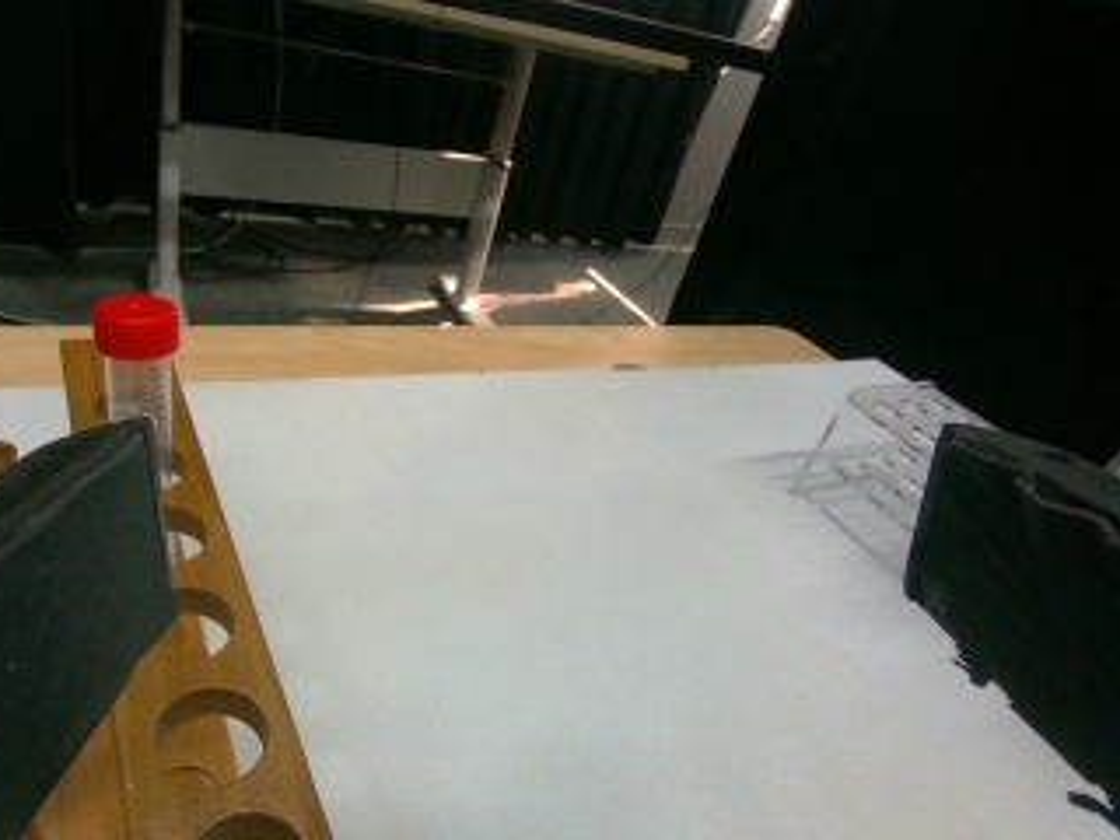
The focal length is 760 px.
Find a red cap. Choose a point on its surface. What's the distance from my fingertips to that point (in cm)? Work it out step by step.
Where the fingertips would meet: at (530, 472), depth ≈ 11.4 cm
Red cap: at (138, 320), depth ≈ 19.0 cm
Forward = object depth - fingertip depth = 19.0 - 11.4 = 7.6 cm
Right of the fingertips ≈ -9.2 cm
Down from the fingertips ≈ -3.3 cm
Distance = sqrt(forward^2 + right^2 + down^2) = sqrt(7.6^2 + (-9.2)^2 + (-3.3)^2) = 12.4 cm
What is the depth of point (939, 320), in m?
1.203
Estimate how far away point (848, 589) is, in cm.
38.6
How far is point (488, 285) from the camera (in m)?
2.166
